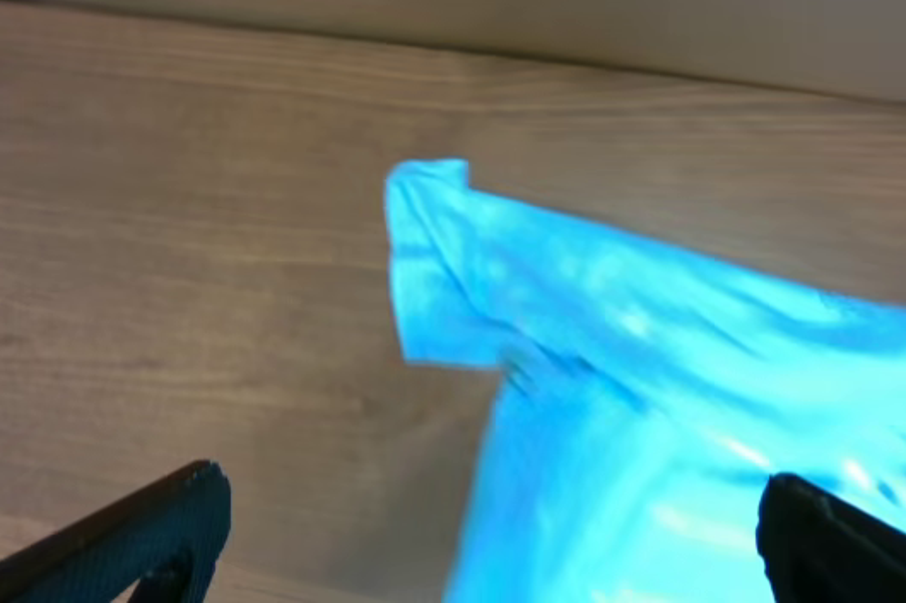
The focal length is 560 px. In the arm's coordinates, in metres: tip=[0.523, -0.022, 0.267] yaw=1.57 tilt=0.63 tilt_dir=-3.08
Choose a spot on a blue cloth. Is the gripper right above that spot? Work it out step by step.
Blue cloth: at (706, 374)
Going straight down, the gripper lands at: (514, 420)
Offset right in the picture ≈ 0.124 m
Offset up in the picture ≈ 0.031 m
Picture right, in the arm's axes = (cos(yaw), sin(yaw)) = (cos(1.57), sin(1.57)) = (0.001, 1.000)
Picture up, in the arm's axes = (-sin(yaw), cos(yaw)) = (-1.000, 0.001)
Move = offset right × picture right + offset up × picture up = 0.124 × (0.001, 1.000) + 0.031 × (-1.000, 0.001) = (-0.031, 0.124) m
New position = tip + move = (0.523, -0.022) + (-0.031, 0.124) = (0.492, 0.102) m
Distance to move = √((-0.031)² + 0.124²) = 0.128 m
Lined up (within 0.02 m)? 0.128 ≥ 0.02, so no
